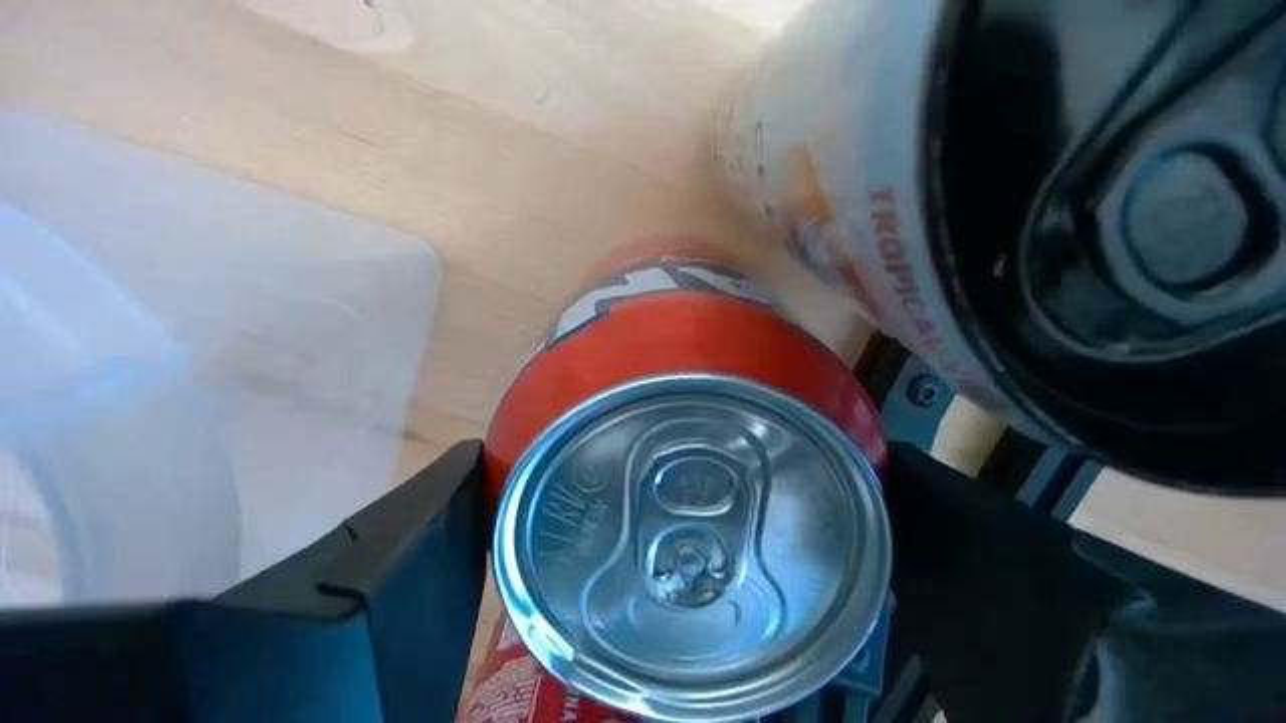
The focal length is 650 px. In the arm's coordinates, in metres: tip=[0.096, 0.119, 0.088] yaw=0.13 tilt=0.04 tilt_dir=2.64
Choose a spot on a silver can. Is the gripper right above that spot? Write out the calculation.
Silver can: pixel (694, 559)
Going straight down, the gripper lands at: (705, 473)
Offset right in the picture: about -0.003 m
Offset up in the picture: about -0.001 m
Picture right, in the arm's axes = (cos(yaw), sin(yaw)) = (cos(0.13), sin(0.13)) = (0.992, 0.130)
Picture up, in the arm's axes = (-sin(yaw), cos(yaw)) = (-0.130, 0.992)
Move = offset right * picture right + offset up * picture up = -0.003 * (0.992, 0.130) + (-0.001) * (-0.130, 0.992) = (-0.003, -0.001) m
New position = tip + move = (0.096, 0.119) + (-0.003, -0.001) = (0.093, 0.118) m
Length of the move = sqrt((-0.003)^2 + (-0.001)^2) = 0.003 m
Lined up (within 0.02 m)? 0.003 < 0.02, so yes
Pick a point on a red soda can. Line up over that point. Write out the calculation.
Red soda can: pixel (686, 454)
Going straight down, the gripper lands at: (705, 473)
Offset right in the picture: about -0.004 m
Offset up in the picture: about 0.015 m
Picture right, in the arm's axes = (cos(yaw), sin(yaw)) = (cos(0.13), sin(0.13)) = (0.992, 0.130)
Picture up, in the arm's axes = (-sin(yaw), cos(yaw)) = (-0.130, 0.992)
Move = offset right * picture right + offset up * picture up = -0.004 * (0.992, 0.130) + 0.015 * (-0.130, 0.992) = (-0.006, 0.014) m
New position = tip + move = (0.096, 0.119) + (-0.006, 0.014) = (0.090, 0.133) m
Length of the move = sqrt((-0.006)^2 + 0.014^2) = 0.015 m
Lined up before the move (within 0.02 m)? 0.015 < 0.02, so yes
